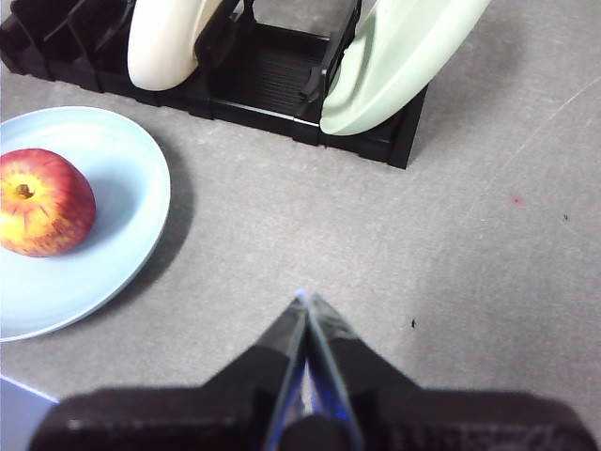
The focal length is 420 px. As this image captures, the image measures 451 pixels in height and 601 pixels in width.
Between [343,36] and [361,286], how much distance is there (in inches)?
7.67

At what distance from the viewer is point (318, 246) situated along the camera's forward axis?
32.6 cm

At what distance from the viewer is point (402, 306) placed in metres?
0.301

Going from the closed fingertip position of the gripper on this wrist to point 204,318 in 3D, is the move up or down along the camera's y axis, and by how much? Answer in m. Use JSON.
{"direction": "down", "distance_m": 0.041}

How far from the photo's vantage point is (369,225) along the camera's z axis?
333 millimetres

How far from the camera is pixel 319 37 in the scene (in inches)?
16.00

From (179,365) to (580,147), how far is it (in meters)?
0.362

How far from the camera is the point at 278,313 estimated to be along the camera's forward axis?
0.992 feet

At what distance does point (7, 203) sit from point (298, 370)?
0.837 feet

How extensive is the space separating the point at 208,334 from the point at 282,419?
8.83 inches

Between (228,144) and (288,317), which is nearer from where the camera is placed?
(288,317)

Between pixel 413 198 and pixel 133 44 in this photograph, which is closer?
pixel 133 44

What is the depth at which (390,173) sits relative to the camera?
355 mm

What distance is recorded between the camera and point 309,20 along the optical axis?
0.450 metres

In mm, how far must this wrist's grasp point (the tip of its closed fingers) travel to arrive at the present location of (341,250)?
191

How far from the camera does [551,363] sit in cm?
27.9

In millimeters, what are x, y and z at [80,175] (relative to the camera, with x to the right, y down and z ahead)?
(-163, -35, 305)

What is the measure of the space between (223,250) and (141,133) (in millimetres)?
121

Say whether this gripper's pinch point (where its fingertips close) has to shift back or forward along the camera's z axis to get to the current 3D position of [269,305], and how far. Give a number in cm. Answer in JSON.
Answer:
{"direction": "forward", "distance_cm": 17.1}

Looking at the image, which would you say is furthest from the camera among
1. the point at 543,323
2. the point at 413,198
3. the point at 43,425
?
the point at 413,198

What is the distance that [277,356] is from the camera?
9.1 centimetres

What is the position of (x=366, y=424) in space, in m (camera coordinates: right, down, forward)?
(0.009, 0.030, 0.064)

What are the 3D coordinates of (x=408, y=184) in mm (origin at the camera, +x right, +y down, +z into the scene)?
(83, -33, 349)

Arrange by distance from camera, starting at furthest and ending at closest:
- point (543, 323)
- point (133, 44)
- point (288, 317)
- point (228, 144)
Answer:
point (228, 144)
point (543, 323)
point (133, 44)
point (288, 317)

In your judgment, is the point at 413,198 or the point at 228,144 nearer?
the point at 413,198

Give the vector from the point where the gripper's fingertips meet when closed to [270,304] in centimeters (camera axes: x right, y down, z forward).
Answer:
(-2.7, 3.2, 17.2)

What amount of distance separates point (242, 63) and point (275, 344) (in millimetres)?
365
